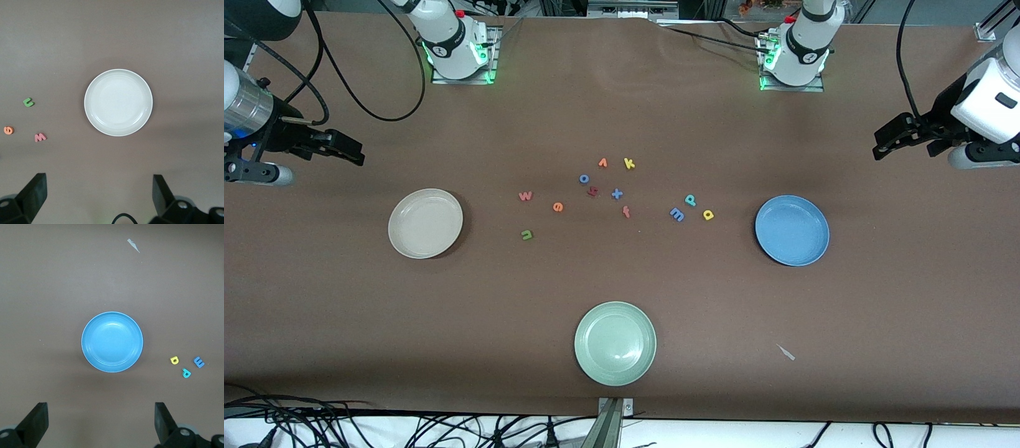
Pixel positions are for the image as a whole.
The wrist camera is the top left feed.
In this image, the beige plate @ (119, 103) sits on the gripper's right.
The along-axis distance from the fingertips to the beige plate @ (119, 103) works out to 15 inches.
